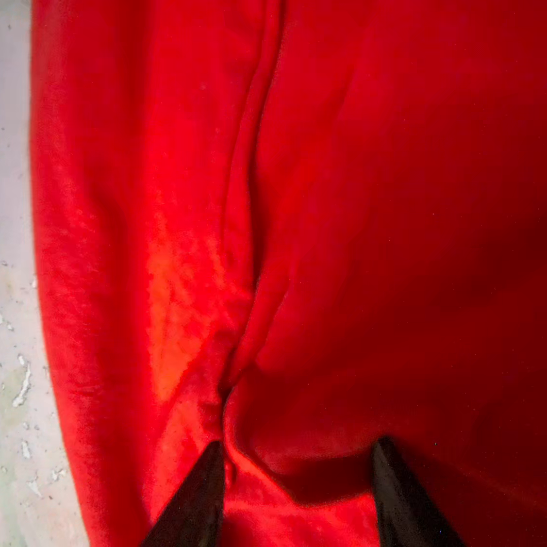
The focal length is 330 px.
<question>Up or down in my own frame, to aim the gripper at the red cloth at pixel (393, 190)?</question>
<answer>Up</answer>
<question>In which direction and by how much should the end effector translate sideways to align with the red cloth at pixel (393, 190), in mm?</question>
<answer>Right 25 mm</answer>
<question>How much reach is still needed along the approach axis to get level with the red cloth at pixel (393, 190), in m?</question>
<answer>About 0.016 m</answer>
